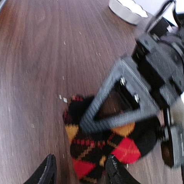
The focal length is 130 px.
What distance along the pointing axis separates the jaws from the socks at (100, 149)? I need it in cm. 2.8 cm.
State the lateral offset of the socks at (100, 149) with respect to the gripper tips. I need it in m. 0.021 m right.
